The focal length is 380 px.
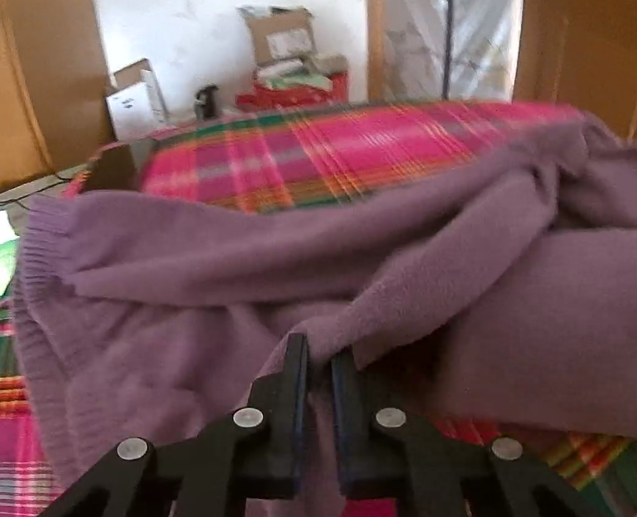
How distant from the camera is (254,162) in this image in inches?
13.73

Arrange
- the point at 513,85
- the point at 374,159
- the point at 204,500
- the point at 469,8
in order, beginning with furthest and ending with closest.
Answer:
1. the point at 513,85
2. the point at 469,8
3. the point at 374,159
4. the point at 204,500

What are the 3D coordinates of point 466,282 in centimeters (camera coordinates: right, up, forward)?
(5.6, -0.9, 13.5)

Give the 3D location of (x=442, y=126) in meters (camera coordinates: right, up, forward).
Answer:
(0.146, 0.155, 0.407)

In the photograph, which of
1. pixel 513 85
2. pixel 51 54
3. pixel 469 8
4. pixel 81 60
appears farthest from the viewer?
pixel 513 85

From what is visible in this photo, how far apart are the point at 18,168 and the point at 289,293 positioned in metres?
0.955

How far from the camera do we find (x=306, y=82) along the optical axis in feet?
3.260

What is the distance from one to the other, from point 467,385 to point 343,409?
0.263 feet

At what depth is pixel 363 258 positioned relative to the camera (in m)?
0.187

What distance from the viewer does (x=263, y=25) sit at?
100.1cm

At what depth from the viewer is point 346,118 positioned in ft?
1.392

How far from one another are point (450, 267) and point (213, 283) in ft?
0.409

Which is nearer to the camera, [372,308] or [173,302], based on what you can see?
[372,308]

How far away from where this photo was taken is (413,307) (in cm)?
13.0

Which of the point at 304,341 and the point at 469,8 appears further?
the point at 469,8

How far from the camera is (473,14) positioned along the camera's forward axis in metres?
1.373

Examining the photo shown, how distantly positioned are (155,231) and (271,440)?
18.7 centimetres

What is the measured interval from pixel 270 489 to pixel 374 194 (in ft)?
0.863

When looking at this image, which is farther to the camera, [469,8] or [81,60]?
[469,8]

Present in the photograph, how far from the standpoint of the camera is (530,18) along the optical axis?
4.122ft

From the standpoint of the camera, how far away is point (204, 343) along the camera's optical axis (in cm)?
18.3

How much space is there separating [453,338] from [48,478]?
0.698ft

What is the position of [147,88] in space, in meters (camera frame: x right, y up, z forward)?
(-0.578, 0.569, 1.078)
